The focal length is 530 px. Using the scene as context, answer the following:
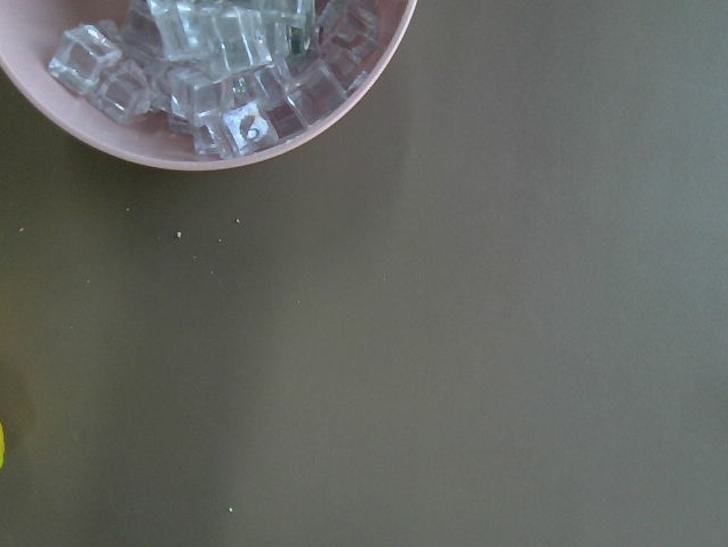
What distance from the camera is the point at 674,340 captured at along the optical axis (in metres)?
0.320

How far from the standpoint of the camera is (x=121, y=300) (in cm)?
32.7

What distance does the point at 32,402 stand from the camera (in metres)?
0.334

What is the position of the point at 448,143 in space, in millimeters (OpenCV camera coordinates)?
(50, -77, 315)

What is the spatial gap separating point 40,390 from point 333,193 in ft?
0.728

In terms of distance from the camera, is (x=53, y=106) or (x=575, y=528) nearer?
(x=53, y=106)

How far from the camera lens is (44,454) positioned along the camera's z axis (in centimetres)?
33.6

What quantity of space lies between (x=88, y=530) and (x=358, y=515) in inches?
6.84

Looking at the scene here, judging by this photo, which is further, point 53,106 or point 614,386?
point 614,386

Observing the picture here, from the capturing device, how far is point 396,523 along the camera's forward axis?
13.11 inches

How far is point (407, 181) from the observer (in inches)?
12.49

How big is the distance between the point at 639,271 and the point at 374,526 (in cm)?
22.7

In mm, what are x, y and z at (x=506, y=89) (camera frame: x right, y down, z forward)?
(84, -108, 312)

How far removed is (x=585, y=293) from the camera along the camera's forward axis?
31.9 cm

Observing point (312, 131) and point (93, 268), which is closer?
point (312, 131)

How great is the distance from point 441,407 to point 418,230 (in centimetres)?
11.0

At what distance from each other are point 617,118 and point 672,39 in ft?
0.180

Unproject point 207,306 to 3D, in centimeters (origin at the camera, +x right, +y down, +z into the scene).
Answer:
(-9.7, 2.0, 32.6)

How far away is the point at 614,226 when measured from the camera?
1.036ft

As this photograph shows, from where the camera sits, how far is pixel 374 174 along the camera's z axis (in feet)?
1.042

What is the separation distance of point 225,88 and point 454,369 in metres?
0.204
